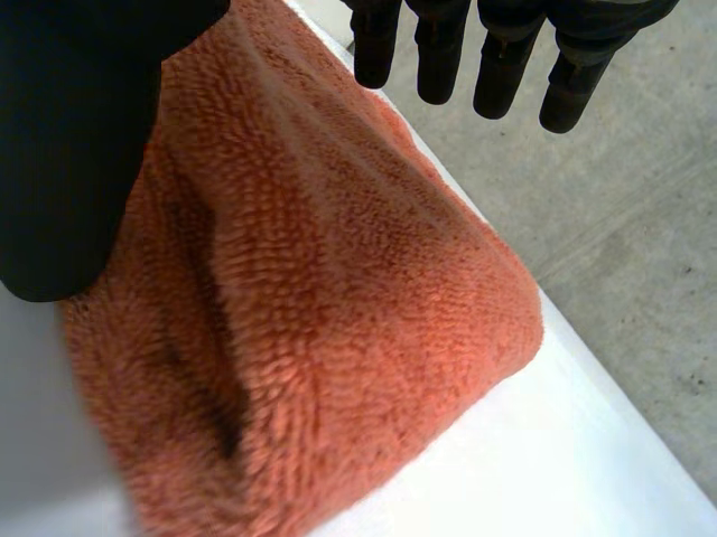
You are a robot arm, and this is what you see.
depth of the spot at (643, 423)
20.7 inches
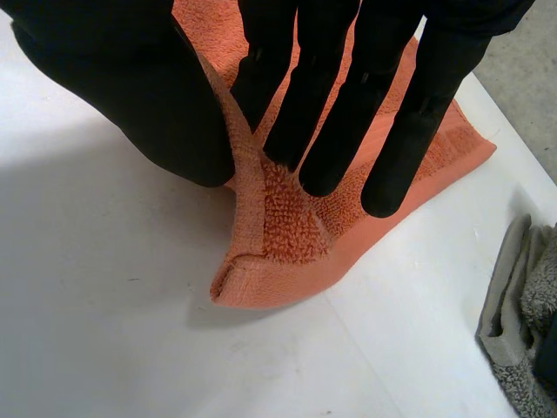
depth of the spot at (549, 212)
16.9 inches
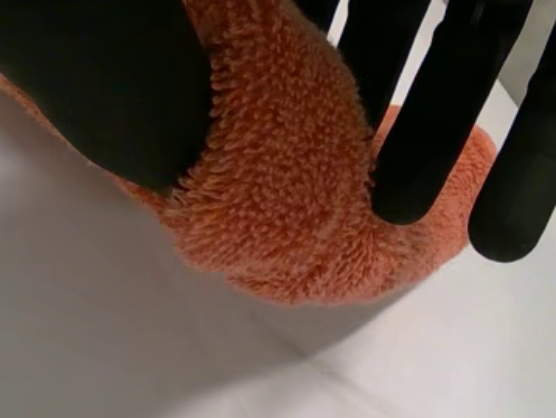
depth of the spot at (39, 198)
6.6 inches
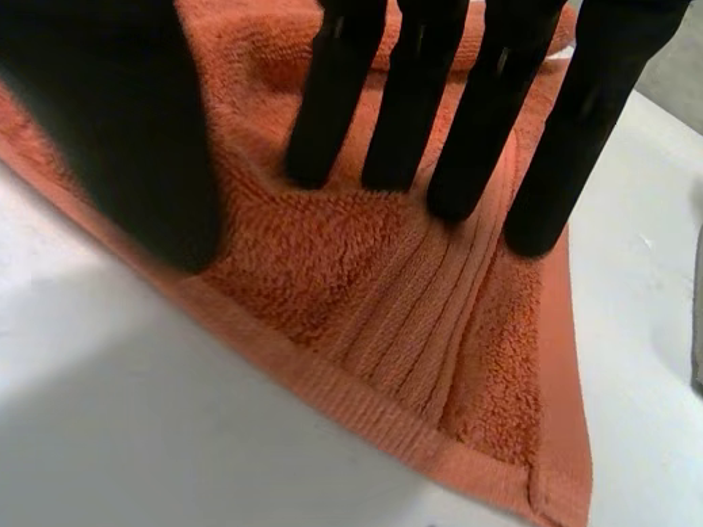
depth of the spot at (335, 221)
5.8 inches
